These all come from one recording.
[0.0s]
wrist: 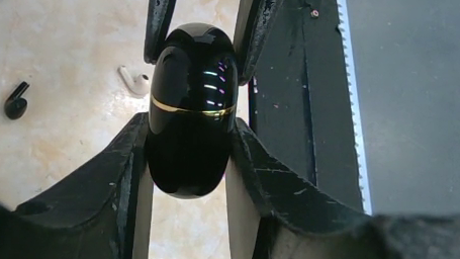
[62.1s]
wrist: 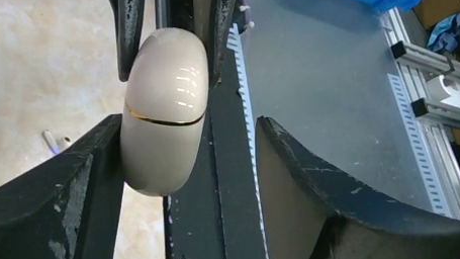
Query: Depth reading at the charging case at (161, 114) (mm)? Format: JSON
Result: {"value_mm": 112}
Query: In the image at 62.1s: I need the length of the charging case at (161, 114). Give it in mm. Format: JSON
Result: {"value_mm": 49}
